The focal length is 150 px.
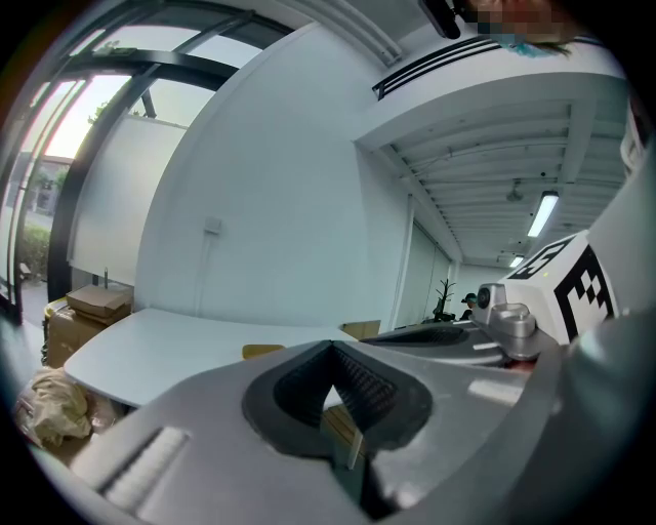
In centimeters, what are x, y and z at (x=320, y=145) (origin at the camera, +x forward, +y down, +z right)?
(101.4, -93.6, -7.8)

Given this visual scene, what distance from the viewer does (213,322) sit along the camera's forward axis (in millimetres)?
662

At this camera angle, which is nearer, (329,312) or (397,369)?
(397,369)

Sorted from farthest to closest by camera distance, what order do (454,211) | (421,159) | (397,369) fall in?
(454,211), (421,159), (397,369)

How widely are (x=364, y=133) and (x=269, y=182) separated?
98.5cm

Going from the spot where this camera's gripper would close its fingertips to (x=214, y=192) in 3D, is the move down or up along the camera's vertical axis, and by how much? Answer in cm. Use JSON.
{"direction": "up", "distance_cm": 45.3}

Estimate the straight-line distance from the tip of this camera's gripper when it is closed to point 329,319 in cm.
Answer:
115.9

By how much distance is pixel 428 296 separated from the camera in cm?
295.5

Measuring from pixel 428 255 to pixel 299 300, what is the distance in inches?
109.93

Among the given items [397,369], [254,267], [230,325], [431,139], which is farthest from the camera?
[431,139]

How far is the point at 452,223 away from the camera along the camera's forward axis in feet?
8.233

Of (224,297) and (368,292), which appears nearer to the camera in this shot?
(224,297)

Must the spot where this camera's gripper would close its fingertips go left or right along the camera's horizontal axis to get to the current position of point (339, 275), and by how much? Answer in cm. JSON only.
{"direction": "right", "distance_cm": 6.8}

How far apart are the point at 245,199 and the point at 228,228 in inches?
7.59

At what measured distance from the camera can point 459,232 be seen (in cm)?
272.3

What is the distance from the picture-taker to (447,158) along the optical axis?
3.947ft

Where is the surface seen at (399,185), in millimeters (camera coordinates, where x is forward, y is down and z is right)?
(1685, -999, 850)

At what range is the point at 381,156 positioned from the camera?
53.51 inches

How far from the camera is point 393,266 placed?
1.703 m

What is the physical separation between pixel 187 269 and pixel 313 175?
3.237 feet

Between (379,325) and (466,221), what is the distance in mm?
2594

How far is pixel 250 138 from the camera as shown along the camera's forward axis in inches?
28.71

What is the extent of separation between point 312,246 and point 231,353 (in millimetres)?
786

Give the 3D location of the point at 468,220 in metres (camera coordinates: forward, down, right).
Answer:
(2.220, -0.829, 2.554)

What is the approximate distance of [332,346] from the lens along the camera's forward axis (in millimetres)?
97

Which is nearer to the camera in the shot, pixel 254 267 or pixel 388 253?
pixel 254 267

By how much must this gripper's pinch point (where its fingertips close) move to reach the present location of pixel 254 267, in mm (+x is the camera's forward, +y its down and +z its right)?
(740, -46, -451)
